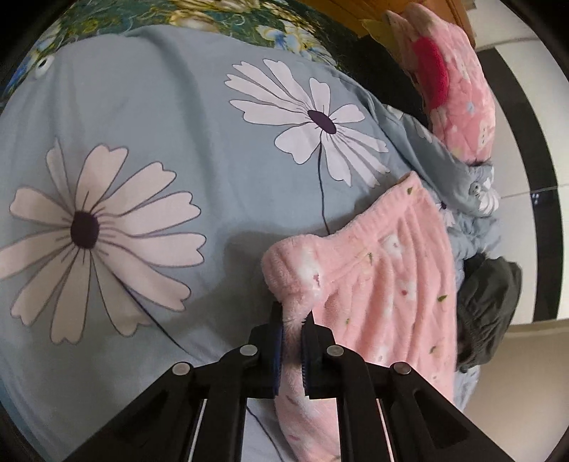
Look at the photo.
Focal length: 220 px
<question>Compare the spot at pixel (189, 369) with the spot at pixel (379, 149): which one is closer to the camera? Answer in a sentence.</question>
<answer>The spot at pixel (189, 369) and the spot at pixel (379, 149) differ in depth, and the closer of them is the spot at pixel (189, 369).</answer>
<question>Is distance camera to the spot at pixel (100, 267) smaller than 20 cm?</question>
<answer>Yes.</answer>
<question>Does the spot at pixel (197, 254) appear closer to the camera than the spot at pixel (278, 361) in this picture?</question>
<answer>No.</answer>
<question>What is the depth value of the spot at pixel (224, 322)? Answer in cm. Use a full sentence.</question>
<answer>The distance from the camera to the spot at pixel (224, 322) comes out to 13.9 cm.</answer>
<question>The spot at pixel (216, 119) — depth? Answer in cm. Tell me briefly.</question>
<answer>The spot at pixel (216, 119) sits 15.1 cm from the camera.</answer>
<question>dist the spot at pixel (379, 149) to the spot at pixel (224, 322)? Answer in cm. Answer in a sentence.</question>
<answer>The distance separating the spot at pixel (379, 149) and the spot at pixel (224, 322) is roughly 31.8 cm.</answer>
